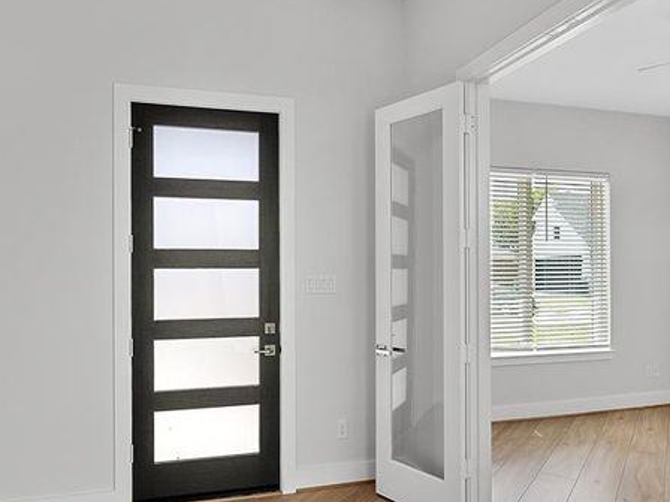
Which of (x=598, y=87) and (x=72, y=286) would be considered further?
(x=598, y=87)

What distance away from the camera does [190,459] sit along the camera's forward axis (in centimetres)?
332

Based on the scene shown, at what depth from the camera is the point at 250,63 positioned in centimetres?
352

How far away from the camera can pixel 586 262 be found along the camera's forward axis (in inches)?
240

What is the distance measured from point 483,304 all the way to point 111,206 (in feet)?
6.88

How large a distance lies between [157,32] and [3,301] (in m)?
1.74

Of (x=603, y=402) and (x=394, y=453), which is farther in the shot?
(x=603, y=402)

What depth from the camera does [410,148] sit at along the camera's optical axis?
3.42m

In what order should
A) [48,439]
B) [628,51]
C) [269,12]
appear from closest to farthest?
[48,439] < [269,12] < [628,51]

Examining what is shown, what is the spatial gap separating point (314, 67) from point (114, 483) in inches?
108

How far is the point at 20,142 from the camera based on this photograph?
301 cm

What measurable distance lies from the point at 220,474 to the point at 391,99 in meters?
2.60

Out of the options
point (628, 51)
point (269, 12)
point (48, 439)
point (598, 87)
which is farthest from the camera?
point (598, 87)

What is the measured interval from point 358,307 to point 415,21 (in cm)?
186

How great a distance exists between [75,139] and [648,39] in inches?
156

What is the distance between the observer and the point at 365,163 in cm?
378

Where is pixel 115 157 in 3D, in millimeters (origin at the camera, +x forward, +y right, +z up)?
(3174, -1236, 522)

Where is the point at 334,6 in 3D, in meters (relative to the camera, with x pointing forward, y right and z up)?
(3.76, -0.02, 1.55)

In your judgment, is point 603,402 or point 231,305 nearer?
point 231,305

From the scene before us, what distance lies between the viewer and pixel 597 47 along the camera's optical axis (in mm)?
4520

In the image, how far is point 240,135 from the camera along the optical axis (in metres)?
3.52

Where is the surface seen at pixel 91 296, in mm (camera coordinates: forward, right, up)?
(3111, -1360, -256)

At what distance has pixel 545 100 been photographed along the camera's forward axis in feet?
19.3
